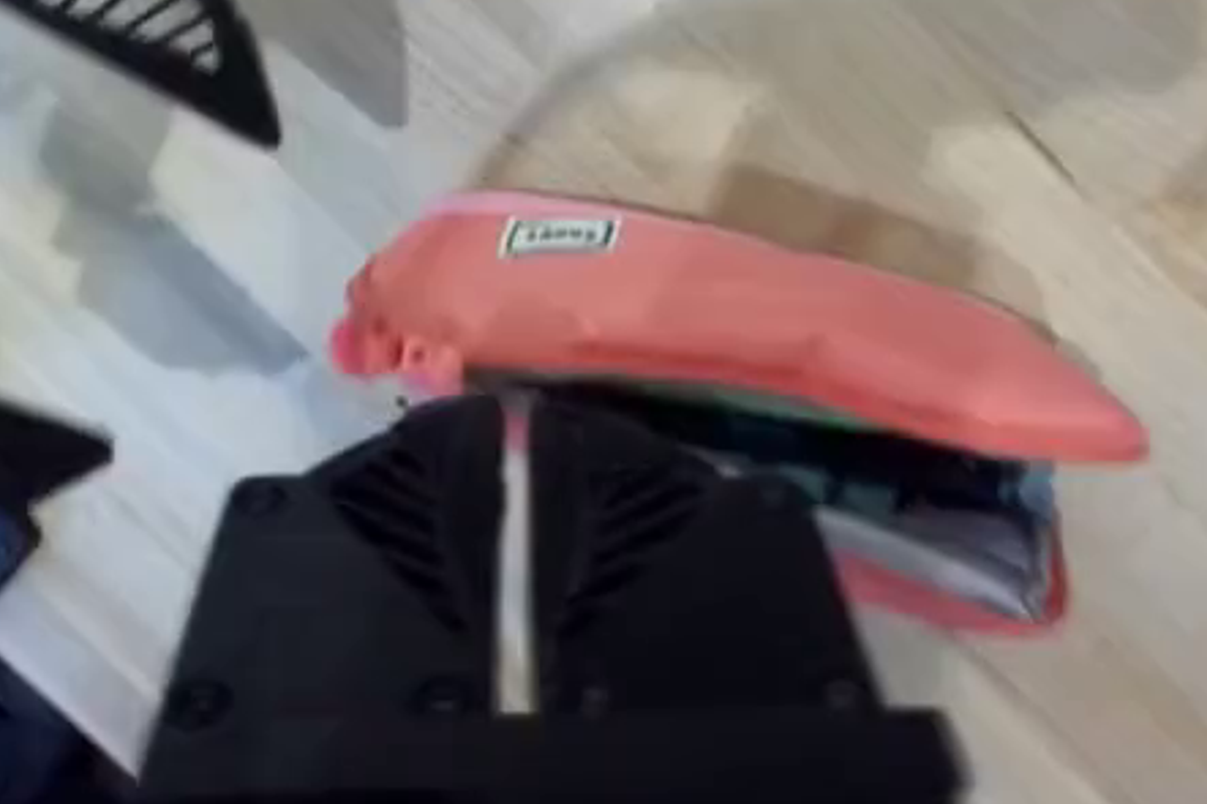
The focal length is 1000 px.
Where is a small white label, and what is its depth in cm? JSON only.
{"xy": [535, 235], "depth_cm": 31.0}
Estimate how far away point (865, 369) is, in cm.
25.9
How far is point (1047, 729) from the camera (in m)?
0.37
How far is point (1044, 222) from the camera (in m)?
0.32
